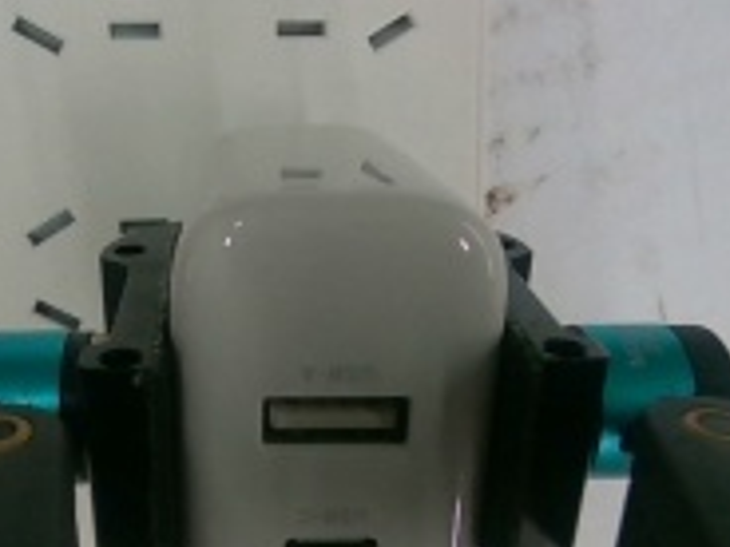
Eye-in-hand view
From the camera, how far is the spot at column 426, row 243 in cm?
8.5 cm
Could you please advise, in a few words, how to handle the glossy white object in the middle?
Hold its sides gently but firmly
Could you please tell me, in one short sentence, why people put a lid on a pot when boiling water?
A lid keeps heat in, so the water boils sooner.
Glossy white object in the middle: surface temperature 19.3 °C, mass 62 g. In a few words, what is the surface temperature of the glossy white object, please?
19.3 °C
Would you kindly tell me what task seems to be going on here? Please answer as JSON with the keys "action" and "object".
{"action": "gripping", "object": "white USB charger"}
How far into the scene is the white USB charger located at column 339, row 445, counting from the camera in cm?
8.7 cm
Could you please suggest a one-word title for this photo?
Charger
